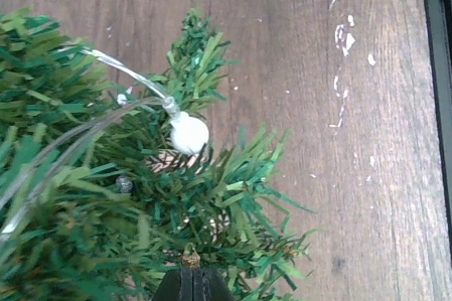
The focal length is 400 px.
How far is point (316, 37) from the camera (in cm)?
37.0
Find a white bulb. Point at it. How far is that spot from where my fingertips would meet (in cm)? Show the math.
Where the fingertips would meet: at (192, 292), depth ≈ 9.5 cm
White bulb: at (189, 134), depth ≈ 15.7 cm
Forward = object depth − fingertip depth = 15.7 − 9.5 = 6.2 cm
Right of the fingertips ≈ -0.1 cm
Down from the fingertips ≈ -4.0 cm
Straight-line distance = √(forward² + right² + down²) = √(6.2² + (-0.1)² + (-4.0)²) = 7.4 cm
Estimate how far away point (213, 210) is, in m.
0.133
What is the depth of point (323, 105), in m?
0.362
